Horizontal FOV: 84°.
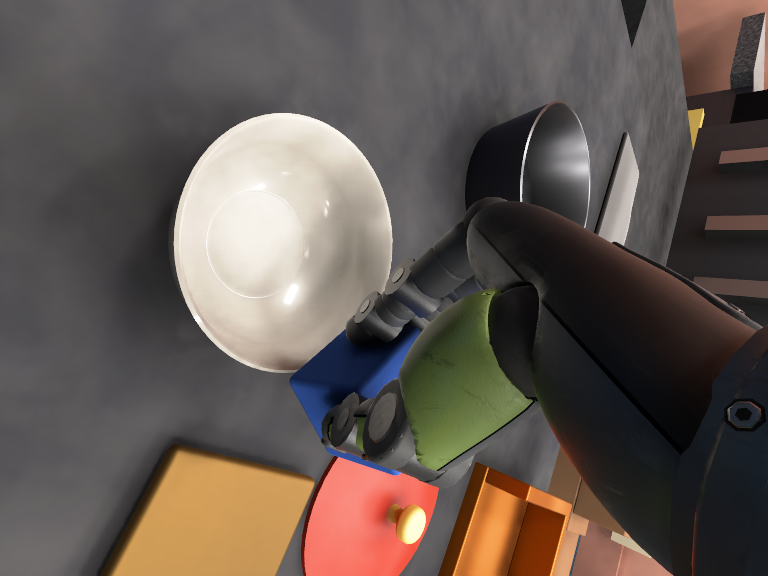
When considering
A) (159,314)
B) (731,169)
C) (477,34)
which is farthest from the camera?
(731,169)

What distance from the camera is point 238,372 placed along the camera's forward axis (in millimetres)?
238

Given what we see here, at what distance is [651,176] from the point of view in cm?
97.4

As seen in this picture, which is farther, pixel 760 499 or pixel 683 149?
pixel 683 149

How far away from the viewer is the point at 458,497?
0.424 m

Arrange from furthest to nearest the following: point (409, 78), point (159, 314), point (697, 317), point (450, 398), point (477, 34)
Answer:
point (477, 34)
point (409, 78)
point (159, 314)
point (450, 398)
point (697, 317)

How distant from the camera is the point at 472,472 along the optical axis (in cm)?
43.8

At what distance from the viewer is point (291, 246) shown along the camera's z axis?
0.247m

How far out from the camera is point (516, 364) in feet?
0.279

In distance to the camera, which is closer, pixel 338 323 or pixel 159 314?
pixel 159 314

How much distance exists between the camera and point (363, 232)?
25.0 centimetres

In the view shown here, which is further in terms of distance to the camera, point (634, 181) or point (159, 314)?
point (634, 181)

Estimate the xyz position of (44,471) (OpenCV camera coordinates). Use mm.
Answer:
(-142, 77, 179)

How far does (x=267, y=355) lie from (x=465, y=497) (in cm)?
31.9

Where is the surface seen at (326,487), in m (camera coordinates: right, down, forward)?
(-0.039, 0.135, 0.288)

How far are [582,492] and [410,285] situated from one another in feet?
9.516

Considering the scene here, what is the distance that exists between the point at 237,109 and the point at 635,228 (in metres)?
0.937

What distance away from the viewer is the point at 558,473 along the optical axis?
8.676ft

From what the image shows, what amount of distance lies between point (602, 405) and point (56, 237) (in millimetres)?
203

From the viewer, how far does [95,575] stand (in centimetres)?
19.7

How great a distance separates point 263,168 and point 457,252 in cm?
12.9

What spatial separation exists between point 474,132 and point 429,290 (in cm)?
27.5

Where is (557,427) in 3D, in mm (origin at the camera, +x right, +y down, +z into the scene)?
(30, 24, 73)
